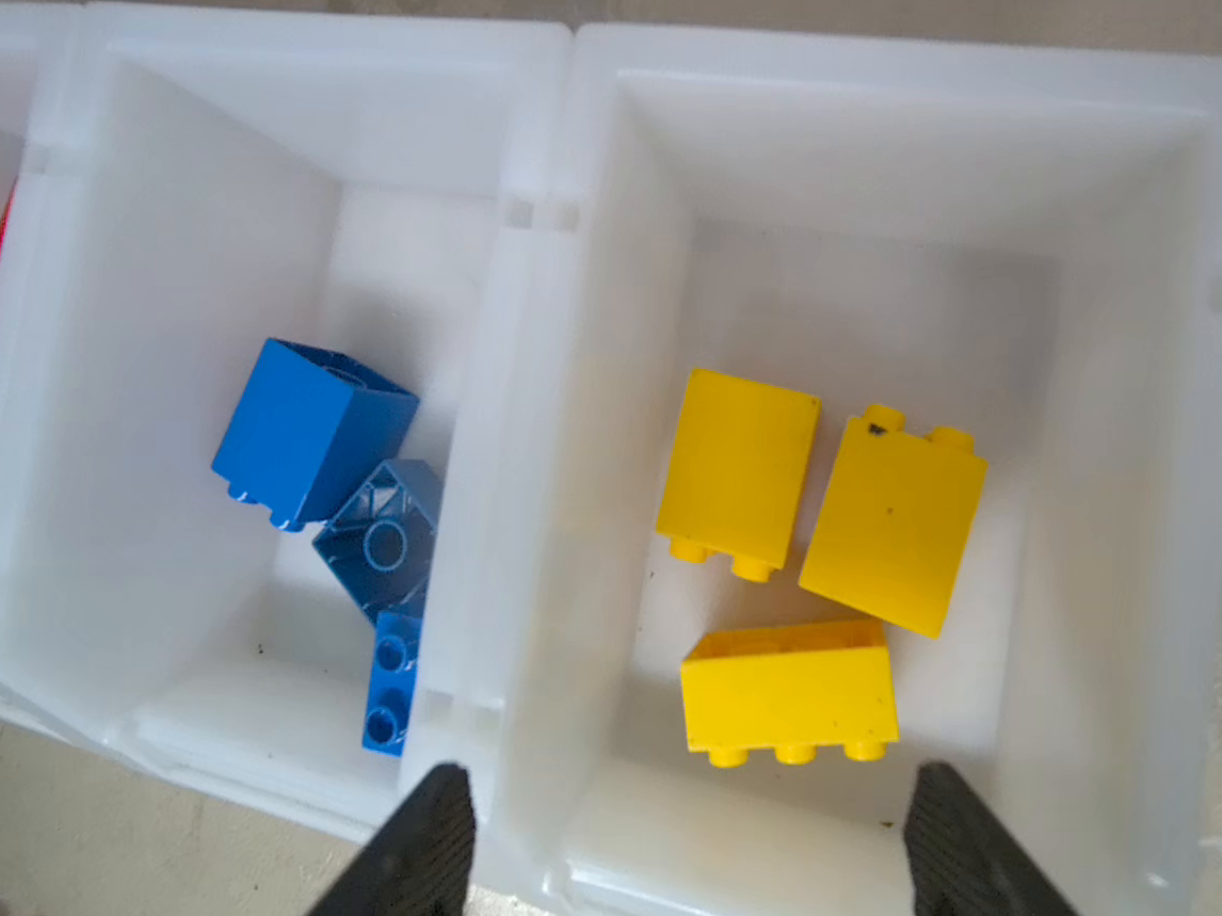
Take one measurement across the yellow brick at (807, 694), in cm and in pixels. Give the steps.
Actual size ≈ 4.7 cm
Edge pixels: (685, 706), (892, 687)
Size in pixels = √((892 − 685)² + (706 − 687)²) = 208 px
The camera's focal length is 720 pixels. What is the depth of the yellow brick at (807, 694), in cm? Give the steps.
Distance = focal length × actual size ÷ size in pixels = 720 × 4.7 ÷ 208 = 16.3 cm
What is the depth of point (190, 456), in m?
0.20
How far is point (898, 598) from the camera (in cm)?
16.0
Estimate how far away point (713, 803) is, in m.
0.19
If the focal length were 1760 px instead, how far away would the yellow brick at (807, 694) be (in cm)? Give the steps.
Distance = focal length × actual size ÷ size in pixels = 1760 × 4.7 ÷ 208 = 39.8 cm
